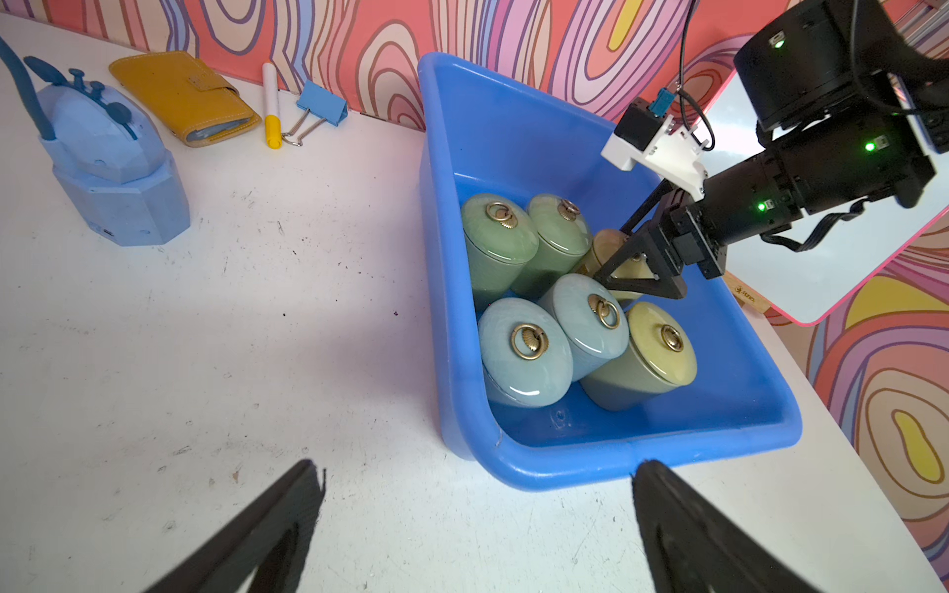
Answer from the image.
The fingertips would come level with the yellow cap located at (272, 122) after a forward move of 13.2 inches.
The lateral correction needed for the blue basket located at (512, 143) is to the right.
Taken left-right from the claw, the yellow cap located at (272, 122) is located 8.7 inches to the left.
The gripper, to aim squarely at the blue basket, must move in the image up.
Seen from the wrist camera, the yellow cap located at (272, 122) sits off the gripper axis vertically, at 3.1 inches up.
